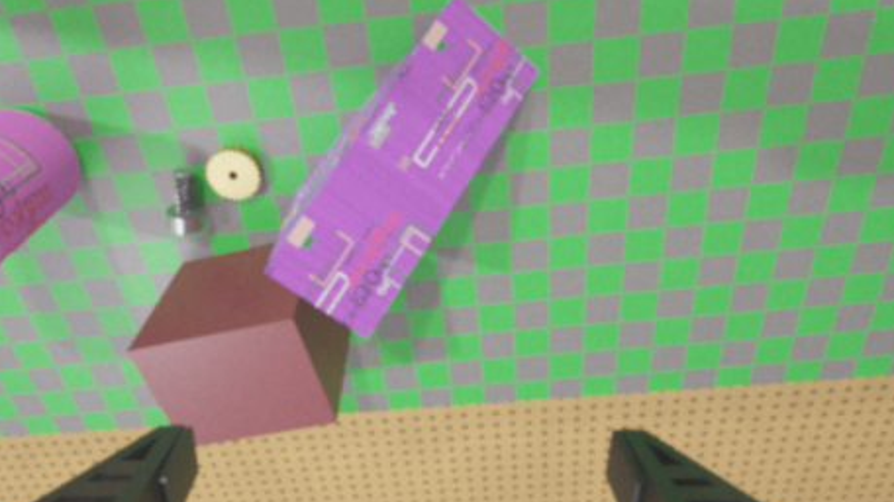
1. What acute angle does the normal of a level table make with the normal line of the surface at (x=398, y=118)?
around 34 degrees
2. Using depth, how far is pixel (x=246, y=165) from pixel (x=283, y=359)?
around 117 mm
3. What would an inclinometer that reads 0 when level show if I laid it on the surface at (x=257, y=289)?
around 90 degrees
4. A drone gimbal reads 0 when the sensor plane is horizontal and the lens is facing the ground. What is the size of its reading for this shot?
around 31 degrees
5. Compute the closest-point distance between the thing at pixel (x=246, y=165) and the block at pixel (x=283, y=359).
around 39 mm
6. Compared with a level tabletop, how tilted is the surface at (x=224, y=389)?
around 0 degrees
